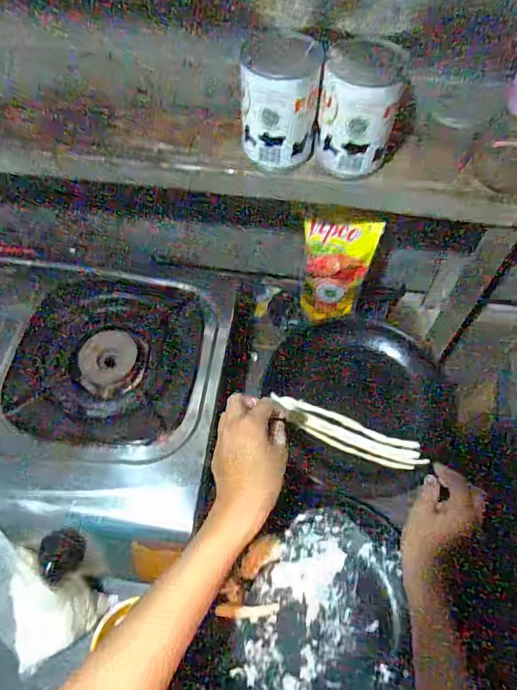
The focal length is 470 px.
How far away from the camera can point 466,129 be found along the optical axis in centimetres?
50.0

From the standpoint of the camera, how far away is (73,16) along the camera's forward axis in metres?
0.47

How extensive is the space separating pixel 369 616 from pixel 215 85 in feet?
2.05

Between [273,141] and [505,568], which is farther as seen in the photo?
[273,141]

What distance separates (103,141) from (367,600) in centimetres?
60.0

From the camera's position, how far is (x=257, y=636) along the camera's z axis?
516 millimetres

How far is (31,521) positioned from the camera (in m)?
0.50

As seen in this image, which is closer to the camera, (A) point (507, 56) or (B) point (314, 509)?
(A) point (507, 56)

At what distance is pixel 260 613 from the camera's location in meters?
0.53

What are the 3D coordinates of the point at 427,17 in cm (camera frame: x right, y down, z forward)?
(15.4, -29.9, 43.3)

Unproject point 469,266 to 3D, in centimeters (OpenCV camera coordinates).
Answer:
(25.0, -9.3, 56.0)

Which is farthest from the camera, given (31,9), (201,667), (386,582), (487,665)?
(386,582)

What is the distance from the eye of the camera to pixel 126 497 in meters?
0.56

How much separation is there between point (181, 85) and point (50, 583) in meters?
0.56

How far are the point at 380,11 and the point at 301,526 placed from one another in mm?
543

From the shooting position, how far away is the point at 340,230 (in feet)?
1.92

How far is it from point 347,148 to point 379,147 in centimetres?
3.0

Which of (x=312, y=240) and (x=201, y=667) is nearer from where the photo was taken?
(x=201, y=667)

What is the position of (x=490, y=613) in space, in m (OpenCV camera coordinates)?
(0.184, 0.212, 0.374)

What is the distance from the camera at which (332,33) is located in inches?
16.79

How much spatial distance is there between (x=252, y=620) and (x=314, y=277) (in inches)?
16.43

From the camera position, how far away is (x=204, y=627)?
20.00 inches

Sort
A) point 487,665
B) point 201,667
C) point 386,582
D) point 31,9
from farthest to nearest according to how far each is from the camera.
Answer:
point 386,582 → point 201,667 → point 31,9 → point 487,665
